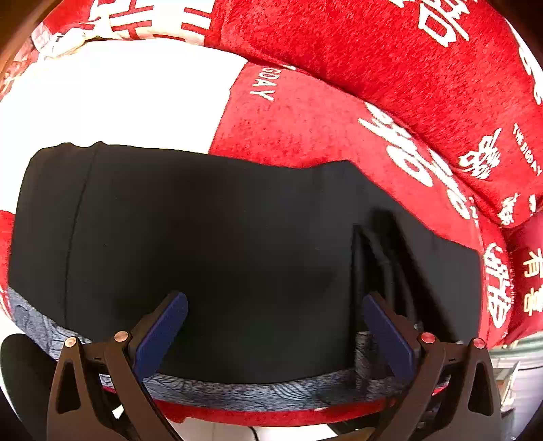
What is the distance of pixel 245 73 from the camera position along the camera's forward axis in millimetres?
262

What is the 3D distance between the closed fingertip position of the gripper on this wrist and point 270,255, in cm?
2.0

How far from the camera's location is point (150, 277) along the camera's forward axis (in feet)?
0.37

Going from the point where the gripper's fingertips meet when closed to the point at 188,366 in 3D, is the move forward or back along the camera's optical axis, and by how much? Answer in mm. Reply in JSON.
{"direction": "back", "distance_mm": 28}

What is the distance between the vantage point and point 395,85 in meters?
0.27

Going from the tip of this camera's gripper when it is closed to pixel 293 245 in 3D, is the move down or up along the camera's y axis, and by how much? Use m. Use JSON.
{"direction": "up", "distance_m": 0.025}

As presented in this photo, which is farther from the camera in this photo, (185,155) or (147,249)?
(185,155)

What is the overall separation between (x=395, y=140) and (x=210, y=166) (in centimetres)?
33.2

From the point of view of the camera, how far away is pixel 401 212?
0.560 ft

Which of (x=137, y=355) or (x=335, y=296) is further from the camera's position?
(x=335, y=296)

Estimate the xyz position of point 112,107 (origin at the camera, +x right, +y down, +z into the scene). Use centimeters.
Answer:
(-19.1, -14.8, 16.1)

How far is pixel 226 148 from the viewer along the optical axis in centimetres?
18.4

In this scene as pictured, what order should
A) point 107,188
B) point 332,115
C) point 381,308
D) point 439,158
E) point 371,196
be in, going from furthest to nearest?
point 439,158 → point 332,115 → point 371,196 → point 107,188 → point 381,308

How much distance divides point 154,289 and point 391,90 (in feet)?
1.49

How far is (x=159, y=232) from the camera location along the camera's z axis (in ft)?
0.40

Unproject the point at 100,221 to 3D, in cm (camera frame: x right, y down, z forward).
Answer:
(-11.7, -0.7, 10.7)

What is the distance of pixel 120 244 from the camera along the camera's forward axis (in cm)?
10.9

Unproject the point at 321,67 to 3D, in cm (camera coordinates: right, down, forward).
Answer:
(8.9, -29.7, 28.5)

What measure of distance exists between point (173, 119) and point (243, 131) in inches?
3.09

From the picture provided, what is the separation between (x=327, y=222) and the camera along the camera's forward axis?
15.7 centimetres

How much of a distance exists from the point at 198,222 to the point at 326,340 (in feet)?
0.40

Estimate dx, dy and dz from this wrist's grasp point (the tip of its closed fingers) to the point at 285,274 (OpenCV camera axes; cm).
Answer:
(0.9, -0.6, 0.8)

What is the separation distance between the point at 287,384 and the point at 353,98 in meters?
0.44

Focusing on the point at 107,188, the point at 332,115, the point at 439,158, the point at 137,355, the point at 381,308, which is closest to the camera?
the point at 137,355

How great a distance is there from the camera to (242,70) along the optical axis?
26.2 cm

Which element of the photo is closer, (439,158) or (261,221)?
(261,221)

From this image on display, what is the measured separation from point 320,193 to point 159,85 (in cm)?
24.2
